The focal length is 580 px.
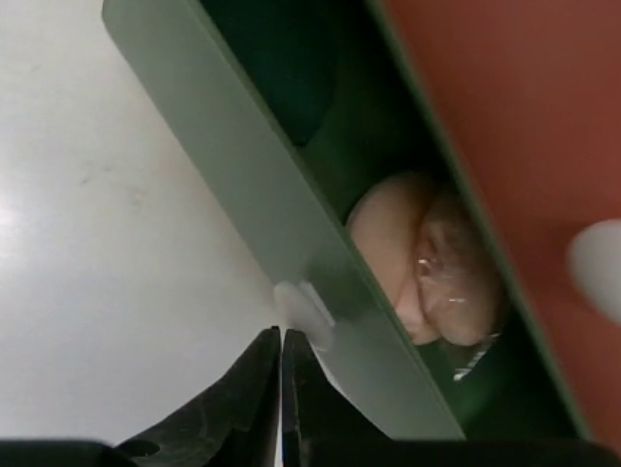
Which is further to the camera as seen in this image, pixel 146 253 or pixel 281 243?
pixel 146 253

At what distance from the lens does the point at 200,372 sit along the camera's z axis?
25.6cm

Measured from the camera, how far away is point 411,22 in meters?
0.11

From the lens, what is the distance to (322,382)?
10.4cm

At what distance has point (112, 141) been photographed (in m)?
0.24

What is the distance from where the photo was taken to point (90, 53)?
9.15 inches

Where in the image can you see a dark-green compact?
[278, 40]

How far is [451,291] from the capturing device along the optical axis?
0.591ft

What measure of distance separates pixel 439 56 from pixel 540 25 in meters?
0.02

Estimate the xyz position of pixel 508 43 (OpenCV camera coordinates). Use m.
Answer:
(0.032, -0.030, 0.094)

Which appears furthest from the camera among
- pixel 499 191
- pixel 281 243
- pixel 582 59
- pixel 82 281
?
pixel 82 281

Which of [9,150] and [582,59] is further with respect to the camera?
[9,150]

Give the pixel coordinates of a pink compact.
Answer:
(408, 262)

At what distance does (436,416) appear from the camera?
16.1cm

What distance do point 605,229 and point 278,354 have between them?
6.8 centimetres

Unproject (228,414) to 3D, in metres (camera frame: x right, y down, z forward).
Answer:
(-0.013, 0.028, 0.088)

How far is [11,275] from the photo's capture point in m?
0.22

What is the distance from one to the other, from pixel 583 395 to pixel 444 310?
0.172 feet

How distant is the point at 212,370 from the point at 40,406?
0.07 meters
